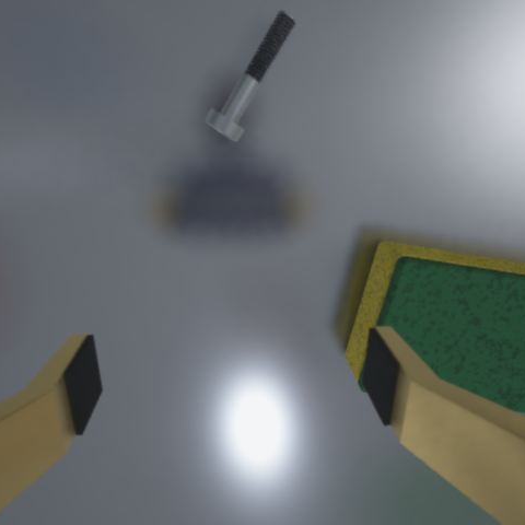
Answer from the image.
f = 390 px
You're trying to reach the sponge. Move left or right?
right
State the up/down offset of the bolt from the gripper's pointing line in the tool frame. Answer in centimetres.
up by 7.7 centimetres
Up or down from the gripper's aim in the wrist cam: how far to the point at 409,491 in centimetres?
down by 15.0 centimetres
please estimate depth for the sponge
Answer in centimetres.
16.5 centimetres
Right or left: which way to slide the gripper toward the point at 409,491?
right
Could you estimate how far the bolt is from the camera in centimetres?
14.5 centimetres
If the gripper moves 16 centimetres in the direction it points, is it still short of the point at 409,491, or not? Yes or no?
no
